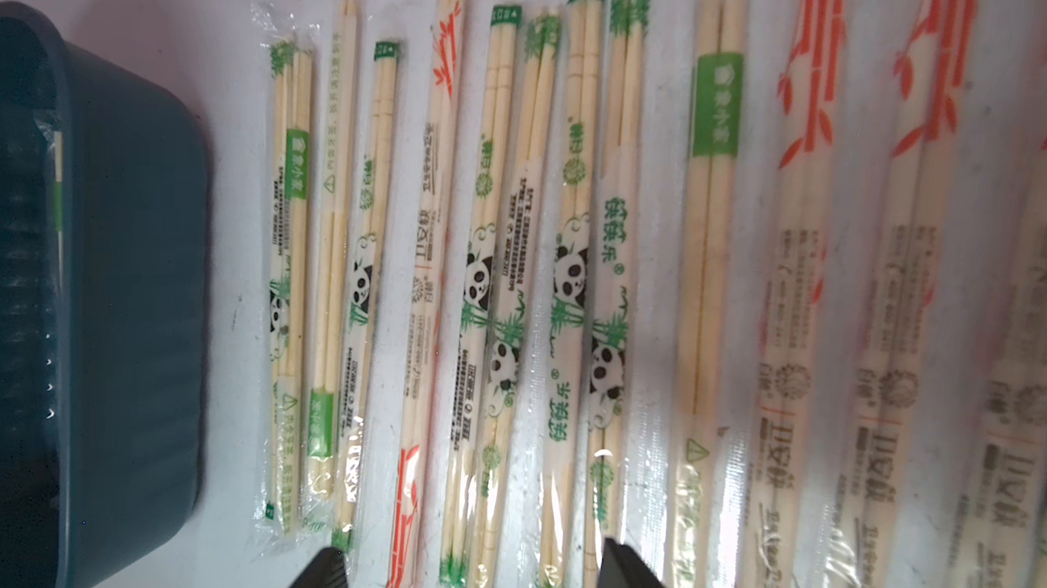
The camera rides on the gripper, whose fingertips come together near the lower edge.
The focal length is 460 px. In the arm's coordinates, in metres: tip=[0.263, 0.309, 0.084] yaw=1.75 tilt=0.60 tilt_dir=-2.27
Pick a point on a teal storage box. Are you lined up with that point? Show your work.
Teal storage box: at (46, 155)
Spot straight below the gripper: (564, 467)
Error right in the picture ≈ -0.326 m
Error up in the picture ≈ 0.136 m
Picture right, in the arm's axes = (cos(yaw), sin(yaw)) = (cos(1.75), sin(1.75)) = (-0.178, 0.984)
Picture up, in the arm's axes = (-sin(yaw), cos(yaw)) = (-0.984, -0.178)
Move = error right × picture right + error up × picture up = -0.326 × (-0.178, 0.984) + 0.136 × (-0.984, -0.178) = (-0.076, -0.345) m
Target = tip + move = (0.263, 0.309) + (-0.076, -0.345) = (0.187, -0.036) m
Length of the move = √((-0.076)² + (-0.345)²) = 0.353 m
Lined up (within 0.02 m)? 0.353 ≥ 0.02, so no
